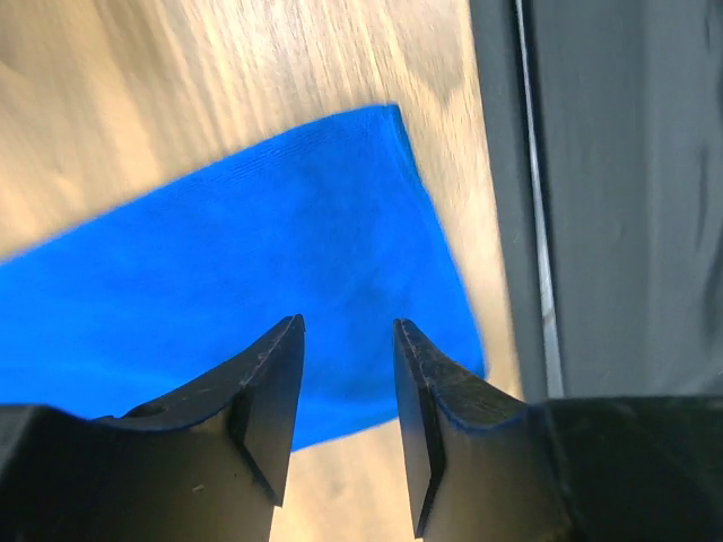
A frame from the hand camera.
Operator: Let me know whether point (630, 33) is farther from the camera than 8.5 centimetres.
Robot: Yep
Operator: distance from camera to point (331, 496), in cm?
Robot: Estimated at 25.5 centimetres.
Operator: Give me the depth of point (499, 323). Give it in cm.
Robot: Looks like 21.2 centimetres.
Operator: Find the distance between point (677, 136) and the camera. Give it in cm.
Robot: Close to 17.7 centimetres.
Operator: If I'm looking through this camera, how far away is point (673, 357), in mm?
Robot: 212 millimetres from the camera.
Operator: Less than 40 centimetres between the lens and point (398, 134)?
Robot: Yep
